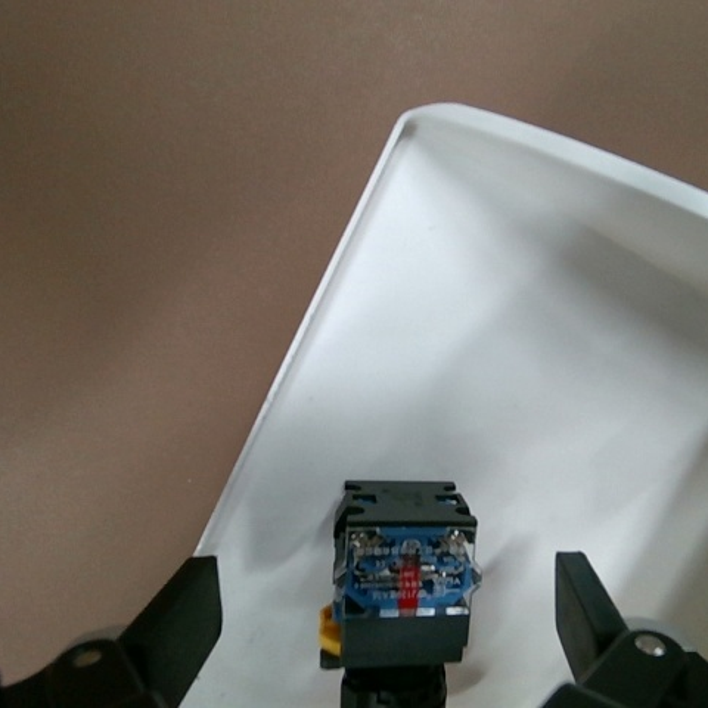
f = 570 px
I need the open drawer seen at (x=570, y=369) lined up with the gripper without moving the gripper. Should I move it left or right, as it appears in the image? Left
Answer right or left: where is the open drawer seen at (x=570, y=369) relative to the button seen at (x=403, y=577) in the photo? Right
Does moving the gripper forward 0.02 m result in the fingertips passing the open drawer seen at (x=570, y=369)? Yes
